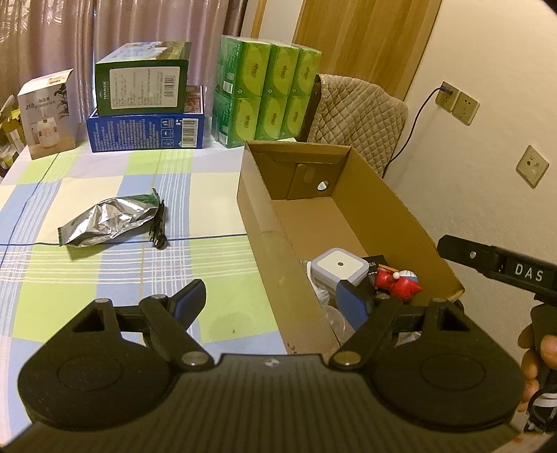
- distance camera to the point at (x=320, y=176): 20 in
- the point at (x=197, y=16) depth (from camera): 41 in
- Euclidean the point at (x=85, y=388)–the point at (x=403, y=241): 16 in
